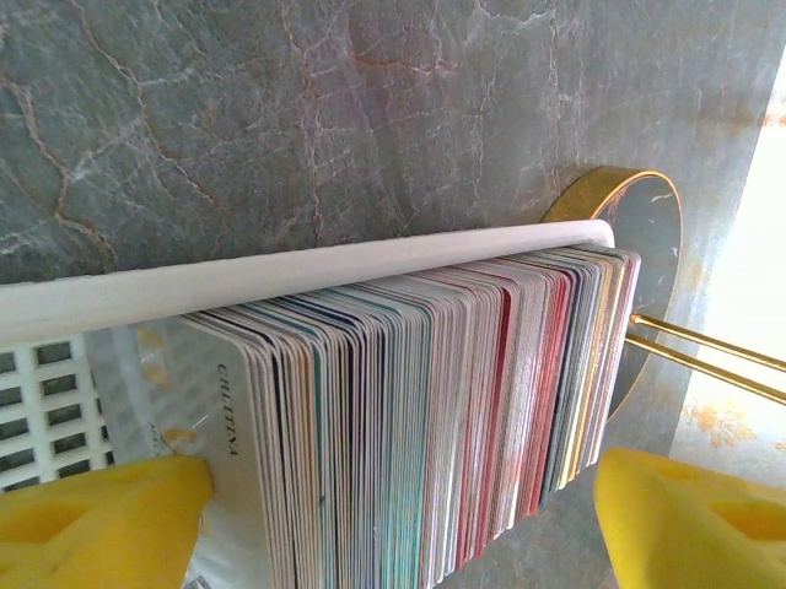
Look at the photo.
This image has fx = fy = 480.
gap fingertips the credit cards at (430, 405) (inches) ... 0.6
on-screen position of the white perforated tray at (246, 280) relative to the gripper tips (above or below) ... above
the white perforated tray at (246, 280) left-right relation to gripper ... left
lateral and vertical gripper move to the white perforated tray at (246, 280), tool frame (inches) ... left by 1.0 / up by 1.5
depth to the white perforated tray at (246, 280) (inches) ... 3.2
